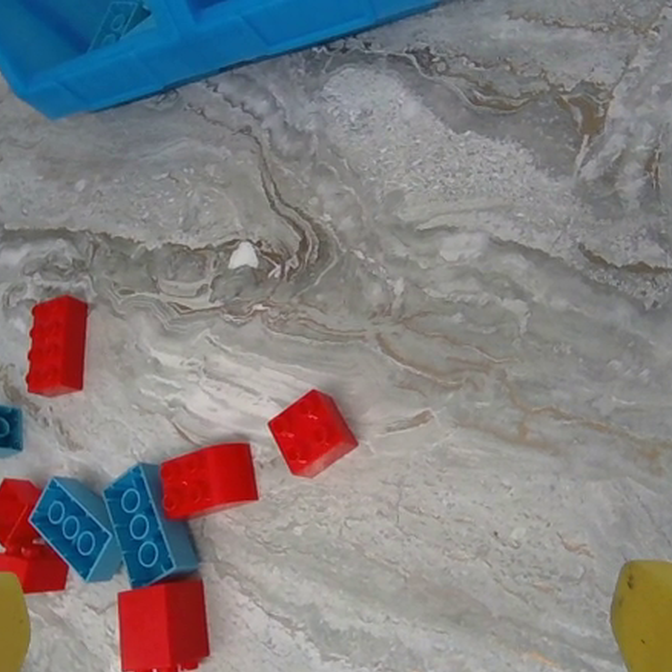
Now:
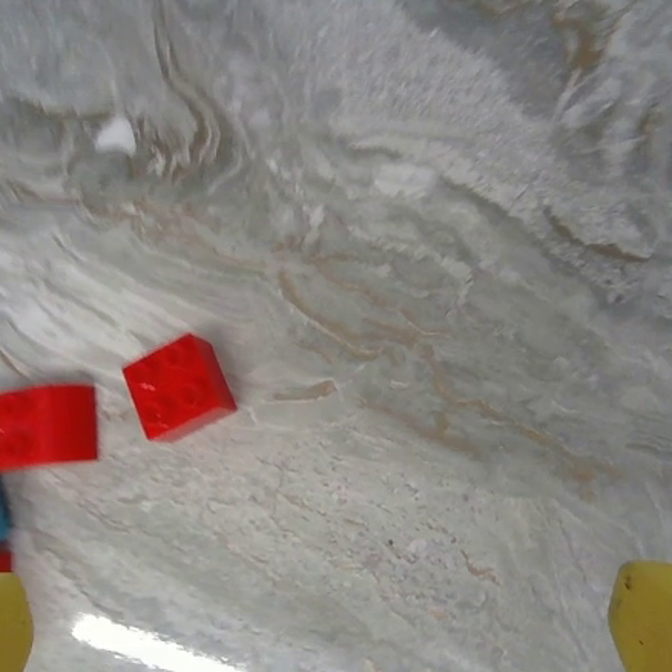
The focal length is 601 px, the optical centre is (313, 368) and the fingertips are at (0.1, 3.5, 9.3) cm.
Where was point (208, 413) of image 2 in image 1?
[336, 447]
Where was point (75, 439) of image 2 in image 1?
[239, 484]
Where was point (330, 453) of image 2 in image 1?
[436, 467]
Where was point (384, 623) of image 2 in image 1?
[500, 602]
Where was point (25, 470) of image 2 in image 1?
[205, 514]
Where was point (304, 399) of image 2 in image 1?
[409, 428]
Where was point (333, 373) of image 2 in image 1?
[429, 404]
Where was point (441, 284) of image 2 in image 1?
[504, 320]
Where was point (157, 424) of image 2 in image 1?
[297, 460]
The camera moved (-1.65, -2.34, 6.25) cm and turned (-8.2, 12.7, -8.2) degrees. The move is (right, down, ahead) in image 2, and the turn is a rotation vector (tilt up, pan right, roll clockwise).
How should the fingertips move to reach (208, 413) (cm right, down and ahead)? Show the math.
Match in image 1: (336, 447)
Lens distortion: small
Without the rotation = (336, 447) rotated by (8.2, -12.7, 8.2) degrees = (197, 354)
Shift in y = 354 − 413 = -59 px
Pixels from centre = 354 − 368 = -14 px
Depth = (focal length × move down − pixels from centre × move ahead) / shift = (601 × (-2.34) − (-14) × 6.25) / (-59) = (-1406.34 − (-87.5)) / (-59) = -1318.84 / (-59) = 22.4 cm
Right of the camera = (x − centre x) × depth / focal length = (208 − 313) × 22.4 / 601 = -3.9 cm
Down from the camera = (y − centre y) × depth / focal length = (413 − 368) × 22.4 / 601 = 1.7 cm
From the fingertips = (right, down, depth) − fingertips = (-3.9, 1.7, 22.4) − (0.1, 3.5, 9.3) = (-4.0, -1.8, 13.1) cm
Is that point where the fingertips would close? no
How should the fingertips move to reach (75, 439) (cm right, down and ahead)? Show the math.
Match in image 1: (239, 484)
Lens distortion: small
Without the rotation = (239, 484) rotated by (8.2, -12.7, 8.2) degrees = (90, 379)
Shift in y = 379 − 439 = -60 px
Pixels from centre = 379 − 368 = 11 px
Depth = (focal length × move down − pixels from centre × move ahead) / shift = (601 × (-2.34) − 11 × 6.25) / (-60) = (-1406.34 − 68.75) / (-60) = -1475.09 / (-60) = 24.6 cm
Right of the camera = (x − centre x) × depth / focal length = (75 − 313) × 24.6 / 601 = -9.7 cm
Down from the camera = (y − centre y) × depth / focal length = (439 − 368) × 24.6 / 601 = 2.9 cm
From the fingertips = (right, down, depth) − fingertips = (-9.7, 2.9, 24.6) − (0.1, 3.5, 9.3) = (-9.8, -0.6, 15.3) cm
Is that point where the fingertips would close? no
